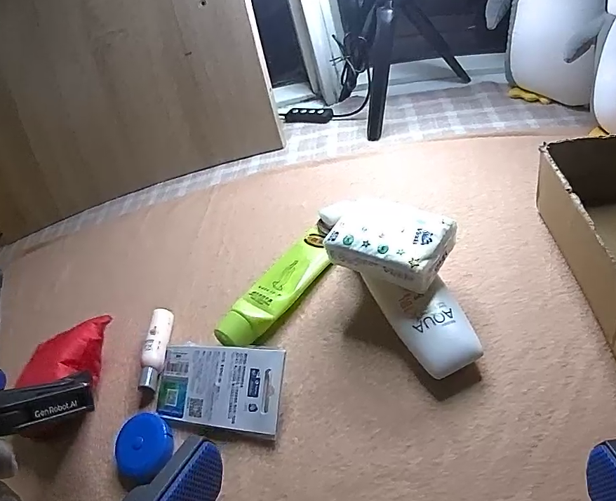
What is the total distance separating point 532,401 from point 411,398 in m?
0.074

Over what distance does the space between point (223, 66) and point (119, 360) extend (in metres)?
0.336

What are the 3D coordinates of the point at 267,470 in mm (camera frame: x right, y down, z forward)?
(-30, 133, 242)

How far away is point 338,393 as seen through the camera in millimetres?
266

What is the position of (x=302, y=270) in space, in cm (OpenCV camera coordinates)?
(-0.5, 1.5, 33.9)

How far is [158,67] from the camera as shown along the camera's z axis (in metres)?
0.482

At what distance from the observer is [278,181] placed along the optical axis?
1.530 ft

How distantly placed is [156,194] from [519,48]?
487mm

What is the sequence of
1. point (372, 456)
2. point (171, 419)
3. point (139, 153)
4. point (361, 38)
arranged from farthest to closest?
point (139, 153), point (361, 38), point (171, 419), point (372, 456)

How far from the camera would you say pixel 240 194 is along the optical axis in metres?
0.472

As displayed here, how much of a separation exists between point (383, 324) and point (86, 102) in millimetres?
493

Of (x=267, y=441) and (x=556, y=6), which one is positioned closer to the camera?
(x=267, y=441)

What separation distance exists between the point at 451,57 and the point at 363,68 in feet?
0.388

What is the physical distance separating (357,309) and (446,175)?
6.72 inches

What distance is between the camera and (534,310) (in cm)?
26.3

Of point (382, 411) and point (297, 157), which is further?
point (297, 157)

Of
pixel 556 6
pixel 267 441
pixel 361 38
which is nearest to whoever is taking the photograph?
pixel 267 441

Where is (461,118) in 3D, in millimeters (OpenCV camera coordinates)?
(172, -160, 472)

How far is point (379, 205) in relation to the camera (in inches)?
11.50

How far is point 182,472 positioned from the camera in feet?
0.298

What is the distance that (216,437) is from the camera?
270 millimetres

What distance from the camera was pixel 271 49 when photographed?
58.8cm

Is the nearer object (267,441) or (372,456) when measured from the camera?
(372,456)
